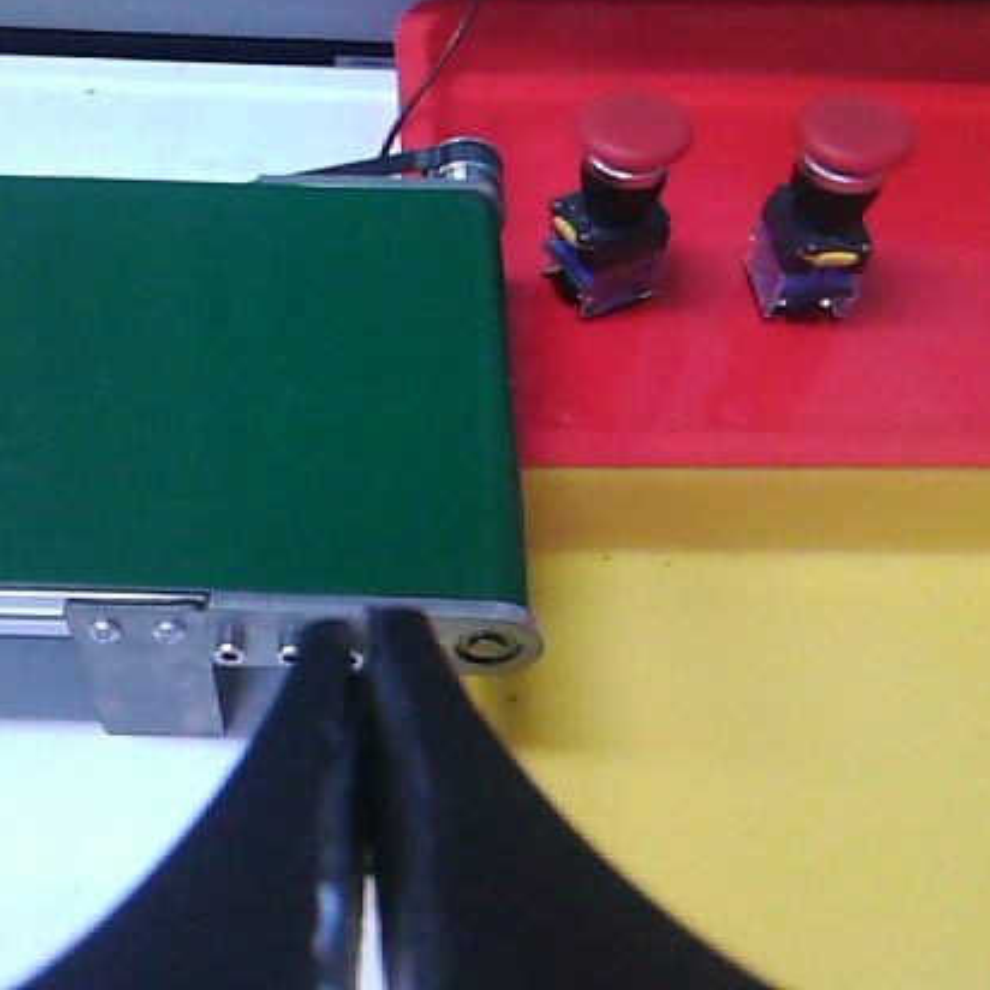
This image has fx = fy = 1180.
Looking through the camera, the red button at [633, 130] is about 38.1 cm away.
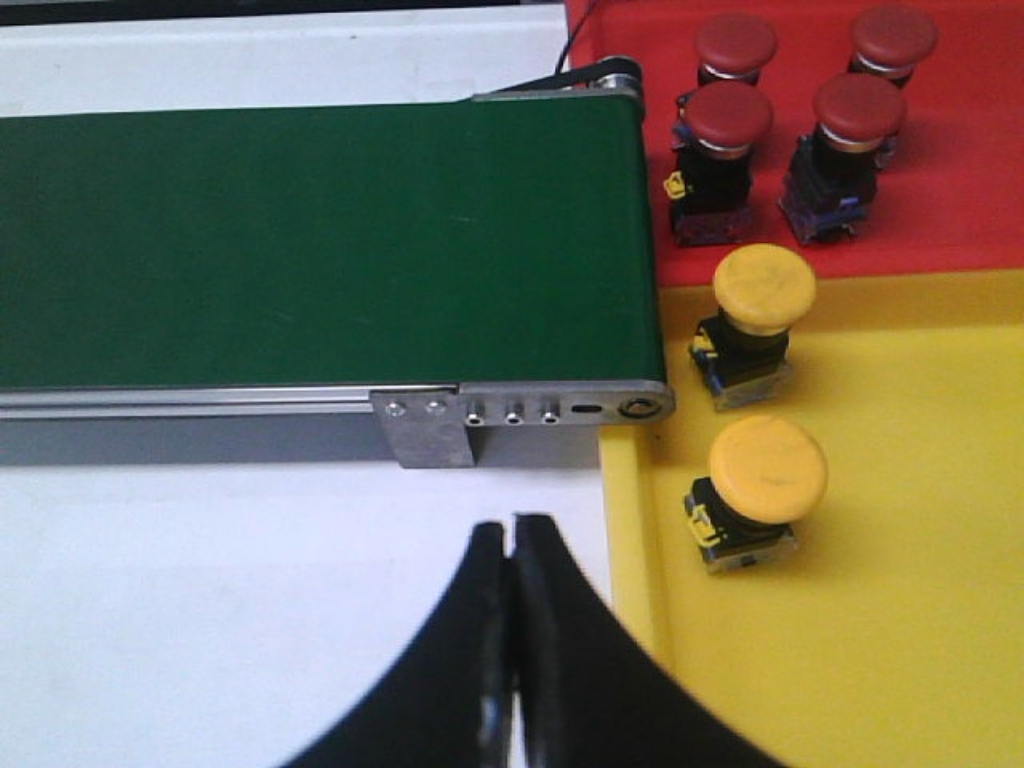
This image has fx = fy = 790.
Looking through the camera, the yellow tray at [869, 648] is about 30.4 cm away.
